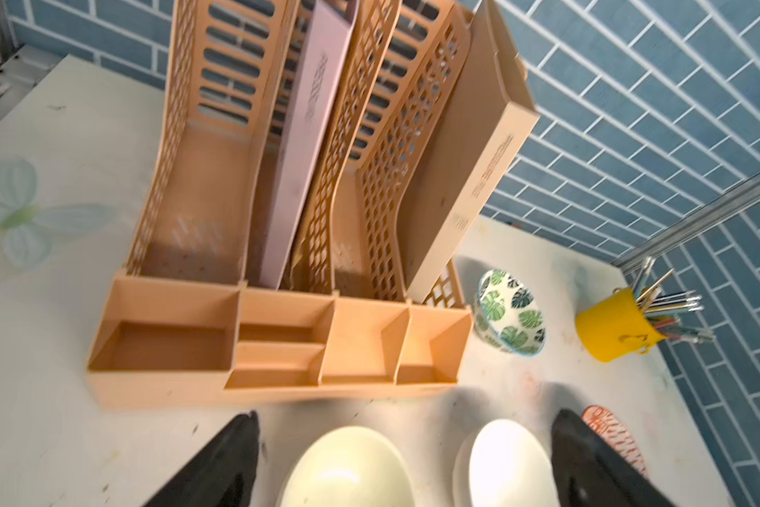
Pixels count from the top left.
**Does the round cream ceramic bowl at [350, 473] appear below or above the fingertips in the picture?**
below

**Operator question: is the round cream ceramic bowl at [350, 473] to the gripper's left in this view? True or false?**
true

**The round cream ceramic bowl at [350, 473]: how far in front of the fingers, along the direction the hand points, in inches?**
5.0 in

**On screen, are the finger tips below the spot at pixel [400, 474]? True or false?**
false

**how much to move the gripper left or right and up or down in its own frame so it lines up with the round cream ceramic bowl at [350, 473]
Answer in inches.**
2.0 in to the left / 10.3 in down

